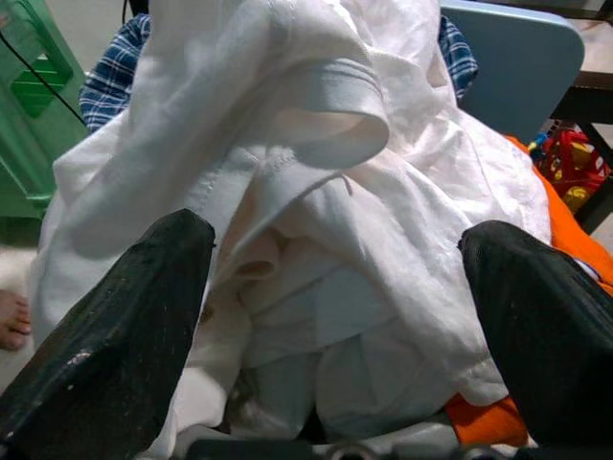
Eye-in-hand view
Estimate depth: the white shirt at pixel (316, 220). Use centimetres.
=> 15.0cm
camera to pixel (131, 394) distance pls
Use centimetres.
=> 6.2cm
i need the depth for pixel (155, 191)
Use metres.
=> 0.143m
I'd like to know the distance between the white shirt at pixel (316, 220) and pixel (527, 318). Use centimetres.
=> 8.8cm
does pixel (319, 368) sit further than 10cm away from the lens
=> yes
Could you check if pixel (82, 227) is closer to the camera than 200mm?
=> yes
